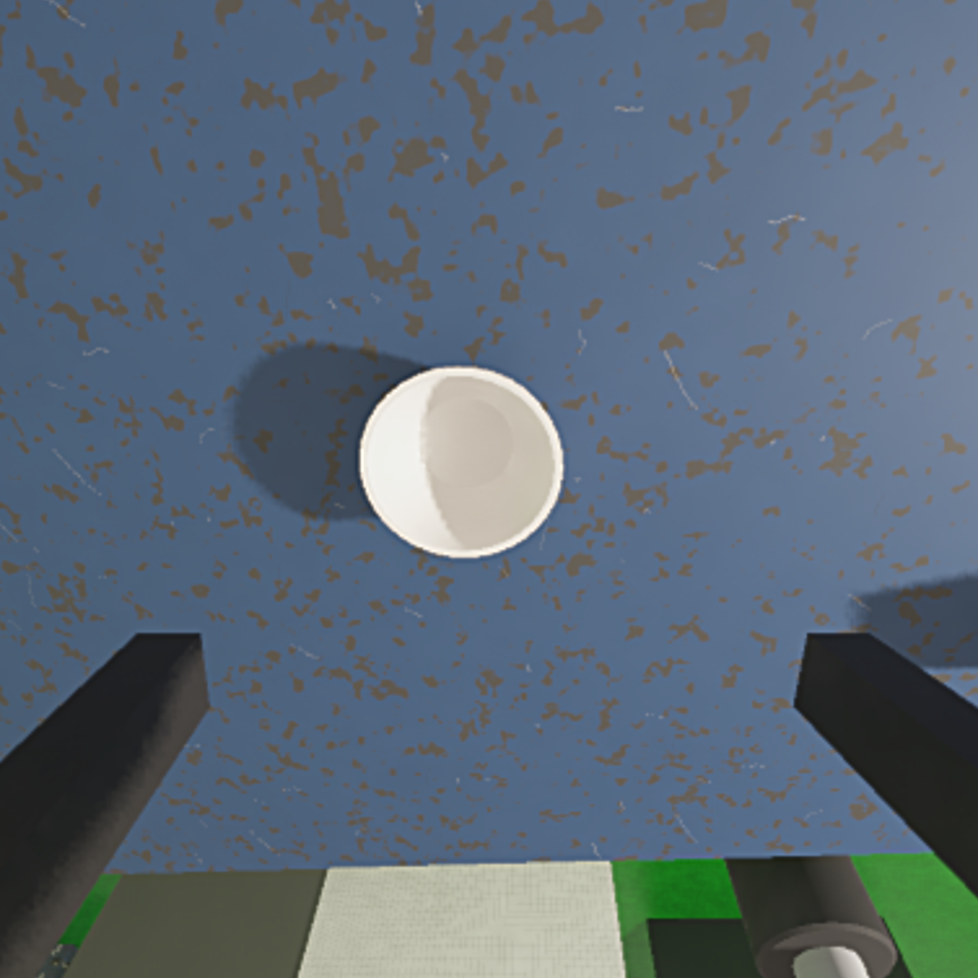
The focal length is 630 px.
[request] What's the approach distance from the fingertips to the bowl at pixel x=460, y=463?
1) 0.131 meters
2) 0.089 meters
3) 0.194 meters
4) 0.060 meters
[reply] 3
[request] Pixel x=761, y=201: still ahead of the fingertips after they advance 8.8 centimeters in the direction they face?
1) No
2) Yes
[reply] 2
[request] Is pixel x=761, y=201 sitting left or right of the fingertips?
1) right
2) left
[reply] 1
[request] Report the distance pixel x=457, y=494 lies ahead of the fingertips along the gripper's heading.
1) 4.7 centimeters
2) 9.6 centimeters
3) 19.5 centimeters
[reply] 3
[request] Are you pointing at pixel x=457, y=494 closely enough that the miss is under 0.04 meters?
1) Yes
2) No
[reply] 1
